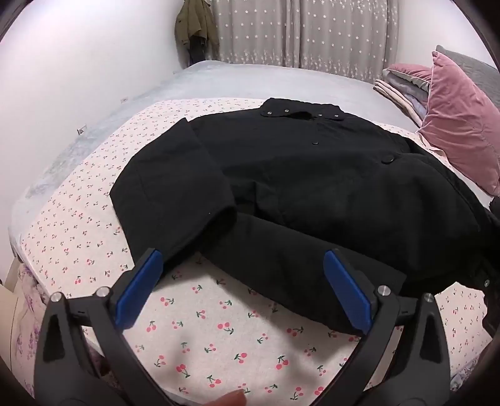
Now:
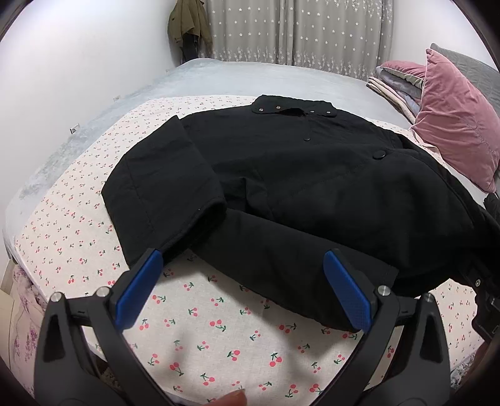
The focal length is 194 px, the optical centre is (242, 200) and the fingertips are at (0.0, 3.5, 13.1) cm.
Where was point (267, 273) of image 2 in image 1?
[276, 276]
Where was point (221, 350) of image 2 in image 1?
[228, 352]
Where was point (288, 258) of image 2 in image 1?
[300, 263]
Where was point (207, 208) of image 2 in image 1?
[218, 212]
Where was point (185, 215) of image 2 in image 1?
[196, 219]
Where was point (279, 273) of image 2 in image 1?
[290, 278]
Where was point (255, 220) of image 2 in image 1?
[265, 224]
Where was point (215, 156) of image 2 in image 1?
[225, 159]
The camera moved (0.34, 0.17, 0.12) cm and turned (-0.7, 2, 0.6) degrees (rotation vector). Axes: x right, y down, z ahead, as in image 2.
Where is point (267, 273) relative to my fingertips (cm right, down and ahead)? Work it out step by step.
In image 1: (276, 276)
Lens distortion: small
Corrected for the turn = (276, 276) rotated by (0.7, -2, -0.6) degrees = (270, 273)
Shift in x = 270 − 267 = 3 px, too small to triangulate
Depth by eye ≈ 15.5 cm
Right of the camera ≈ 2.1 cm
Down from the camera ≈ 6.2 cm
Offset = (right, down, depth) − fingertips = (2.1, 6.2, 15.5) − (0.0, 3.5, 13.1) = (2.1, 2.7, 2.4) cm
Between the fingers? no
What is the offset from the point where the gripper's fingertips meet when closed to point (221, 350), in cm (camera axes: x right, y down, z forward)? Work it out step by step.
In image 1: (228, 352)
Lens distortion: too large to triangulate
Depth by eye ≈ 14.6 cm
Right of the camera ≈ -2.1 cm
Down from the camera ≈ 14.7 cm
Offset = (right, down, depth) − fingertips = (-2.1, 14.7, 14.6) − (0.0, 3.5, 13.1) = (-2.1, 11.2, 1.5) cm
Between the fingers? no
